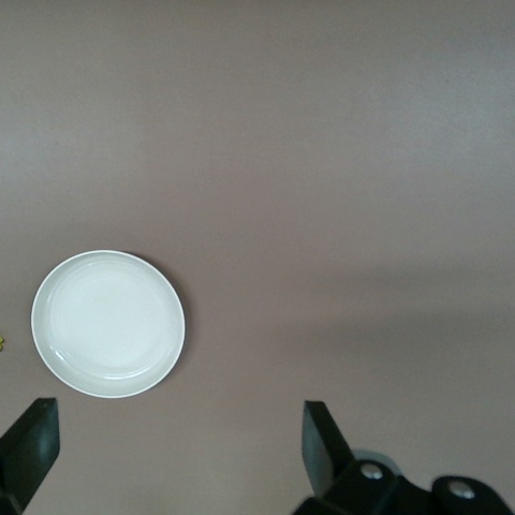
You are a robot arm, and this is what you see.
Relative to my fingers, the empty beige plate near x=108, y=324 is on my left.
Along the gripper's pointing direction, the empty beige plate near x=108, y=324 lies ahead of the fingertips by 38.4 cm.
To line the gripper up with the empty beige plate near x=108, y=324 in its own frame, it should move 12.3 cm to the left and 7.2 cm down.
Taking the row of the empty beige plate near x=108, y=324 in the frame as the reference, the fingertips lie below it.
